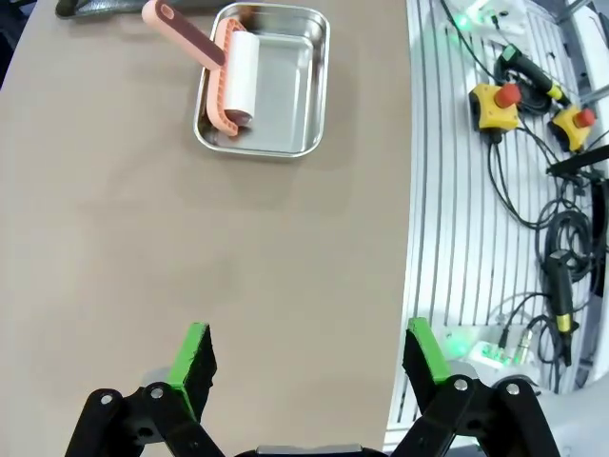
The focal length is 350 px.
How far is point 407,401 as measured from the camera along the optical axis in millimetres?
526

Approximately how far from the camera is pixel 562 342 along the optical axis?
0.54m

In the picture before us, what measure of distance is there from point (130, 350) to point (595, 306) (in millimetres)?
873

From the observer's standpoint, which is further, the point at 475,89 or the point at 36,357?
the point at 475,89

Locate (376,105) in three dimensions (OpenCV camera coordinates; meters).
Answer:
(0.088, -0.156, 0.395)

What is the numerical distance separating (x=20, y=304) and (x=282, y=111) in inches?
16.24

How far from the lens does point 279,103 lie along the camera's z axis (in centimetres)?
38.1

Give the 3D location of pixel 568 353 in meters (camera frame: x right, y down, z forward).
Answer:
(0.551, 0.249, 0.538)

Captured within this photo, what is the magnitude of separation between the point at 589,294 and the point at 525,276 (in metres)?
0.21

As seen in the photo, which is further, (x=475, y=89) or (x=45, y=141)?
(x=475, y=89)

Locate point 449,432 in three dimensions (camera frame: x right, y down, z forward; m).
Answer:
(0.037, 0.050, 0.072)

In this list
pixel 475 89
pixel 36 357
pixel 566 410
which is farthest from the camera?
pixel 475 89

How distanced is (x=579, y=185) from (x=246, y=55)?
0.72 metres

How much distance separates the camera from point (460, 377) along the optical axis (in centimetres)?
9.5

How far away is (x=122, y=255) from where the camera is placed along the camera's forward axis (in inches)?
13.87

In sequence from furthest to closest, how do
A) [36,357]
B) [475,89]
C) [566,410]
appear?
[475,89] → [36,357] → [566,410]

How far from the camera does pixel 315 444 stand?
36.2 cm

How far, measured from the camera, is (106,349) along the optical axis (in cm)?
34.3

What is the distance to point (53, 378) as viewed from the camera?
330mm

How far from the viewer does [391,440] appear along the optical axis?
1.714ft

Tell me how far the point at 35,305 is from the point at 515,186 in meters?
0.80

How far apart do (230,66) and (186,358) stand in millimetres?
313
